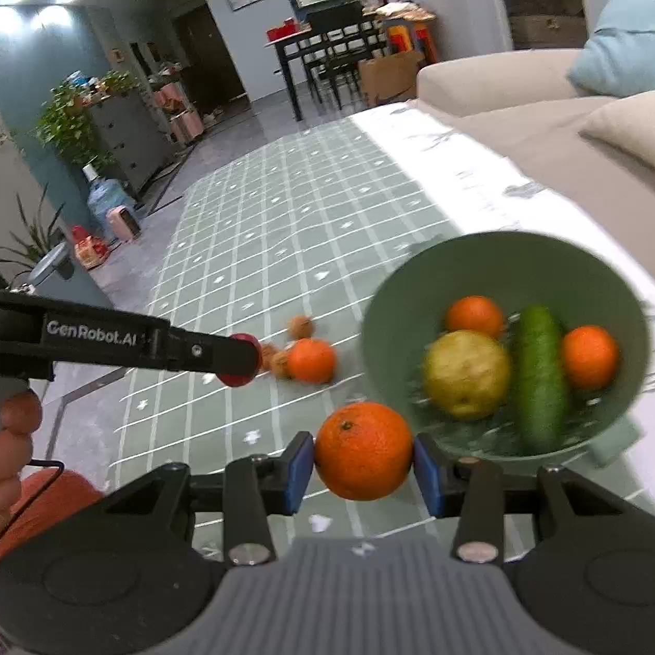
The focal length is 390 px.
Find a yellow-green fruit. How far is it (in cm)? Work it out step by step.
Location: (467, 368)
Endpoints: (466, 330), (466, 419)
Size in pixels = 419 - 330 = 89 px
True size ~ 6.1 cm
Distance = focal length * true size / size in pixels = 390 * 6.1 / 89 = 26.7 cm
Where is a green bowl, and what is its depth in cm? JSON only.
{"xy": [518, 270], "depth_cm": 30.0}
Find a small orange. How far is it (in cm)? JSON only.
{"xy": [590, 349], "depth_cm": 22.9}
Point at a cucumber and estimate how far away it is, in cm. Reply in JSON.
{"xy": [541, 392], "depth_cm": 22.8}
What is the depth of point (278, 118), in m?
3.055
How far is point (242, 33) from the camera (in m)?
3.351
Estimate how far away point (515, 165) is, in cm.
52.3
